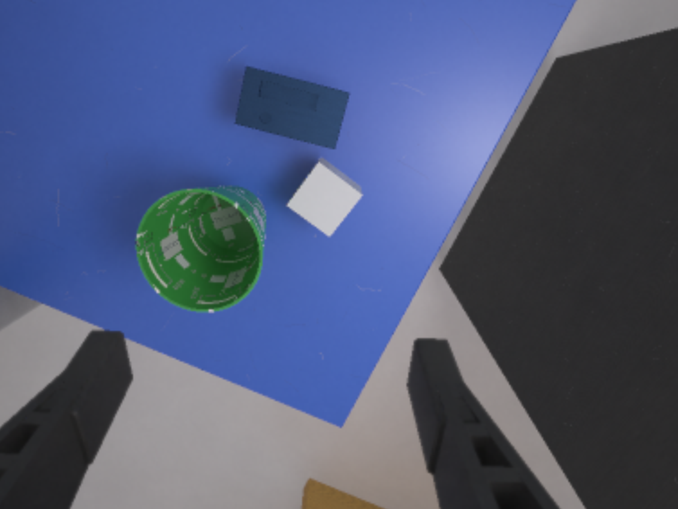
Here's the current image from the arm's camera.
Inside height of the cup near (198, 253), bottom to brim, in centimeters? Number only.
10.6

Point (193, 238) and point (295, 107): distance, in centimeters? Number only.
15.1

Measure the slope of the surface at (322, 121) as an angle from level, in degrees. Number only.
1

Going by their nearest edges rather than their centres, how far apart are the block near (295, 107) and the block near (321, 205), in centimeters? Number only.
1.3

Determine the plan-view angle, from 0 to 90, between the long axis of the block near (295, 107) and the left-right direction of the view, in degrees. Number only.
15

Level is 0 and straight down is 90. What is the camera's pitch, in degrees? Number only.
72

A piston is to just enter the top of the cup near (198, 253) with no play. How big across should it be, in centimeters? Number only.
9.0

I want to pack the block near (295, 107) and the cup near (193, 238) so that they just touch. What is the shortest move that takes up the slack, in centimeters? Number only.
5.2

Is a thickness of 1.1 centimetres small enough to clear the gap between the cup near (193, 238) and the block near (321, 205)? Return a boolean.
true

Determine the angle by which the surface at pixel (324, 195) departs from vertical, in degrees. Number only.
90

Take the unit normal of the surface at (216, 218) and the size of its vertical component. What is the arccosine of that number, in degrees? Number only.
0

